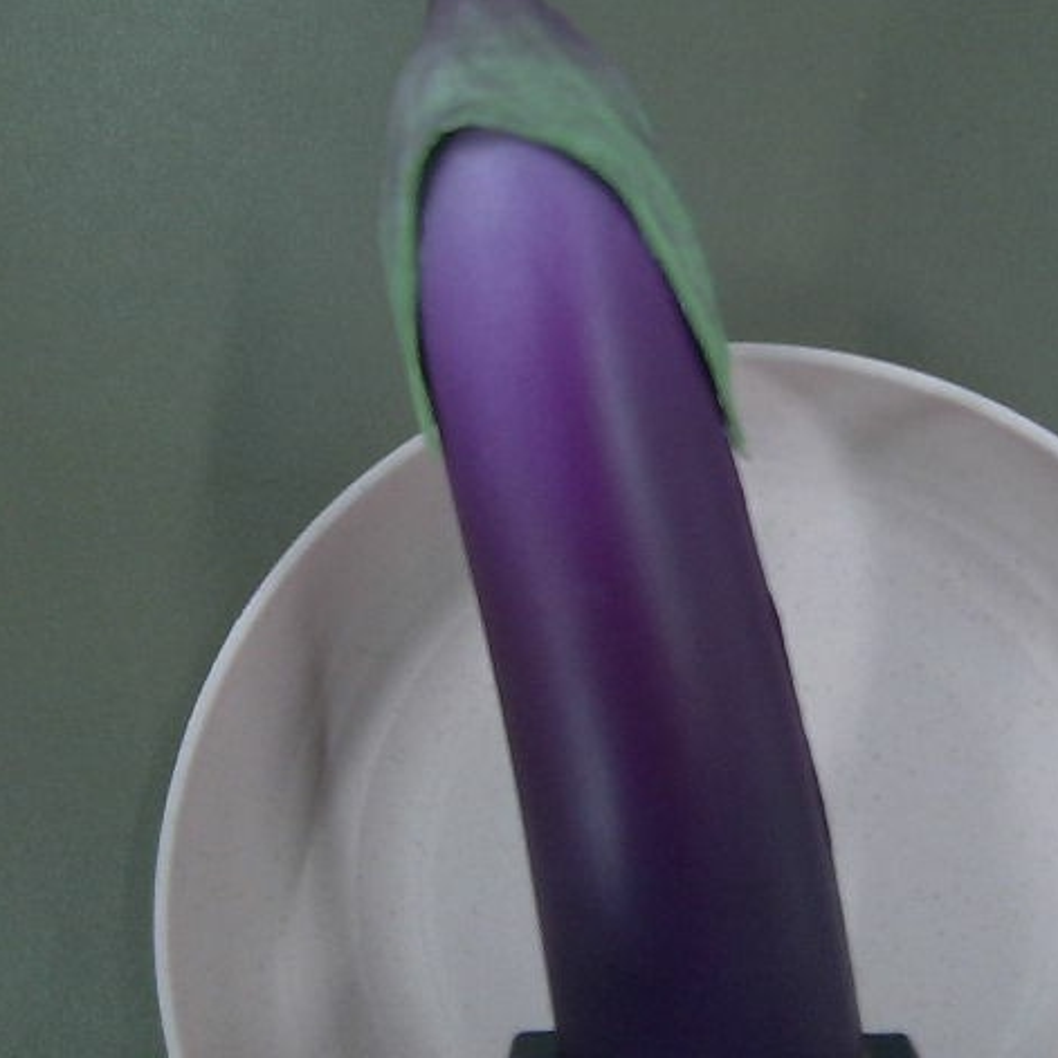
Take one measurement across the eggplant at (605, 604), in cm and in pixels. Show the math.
True size ≈ 3.5 cm
Endpoints: (485, 628), (762, 573)
Size in the image = √((762 - 485)² + (628 - 573)²) = 282 px
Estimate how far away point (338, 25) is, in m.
0.217
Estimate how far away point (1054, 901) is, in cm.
19.2
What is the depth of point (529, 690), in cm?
11.8
